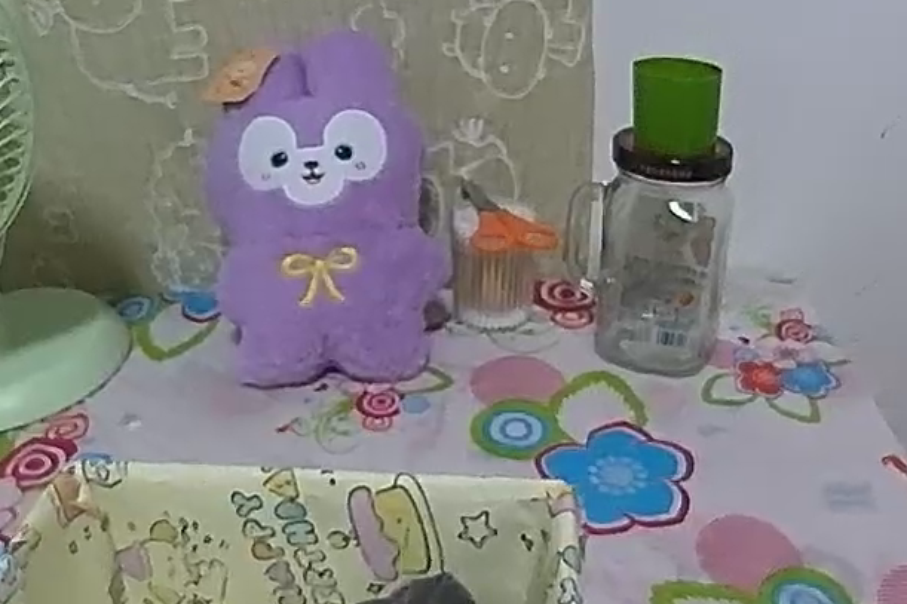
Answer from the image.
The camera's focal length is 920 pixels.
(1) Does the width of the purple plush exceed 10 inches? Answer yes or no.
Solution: No.
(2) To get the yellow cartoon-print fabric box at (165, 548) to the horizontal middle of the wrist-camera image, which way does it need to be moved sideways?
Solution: right
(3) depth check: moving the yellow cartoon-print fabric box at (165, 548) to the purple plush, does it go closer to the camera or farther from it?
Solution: farther
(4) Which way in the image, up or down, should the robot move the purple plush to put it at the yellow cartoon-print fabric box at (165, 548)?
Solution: down
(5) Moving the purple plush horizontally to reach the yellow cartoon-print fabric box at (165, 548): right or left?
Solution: left
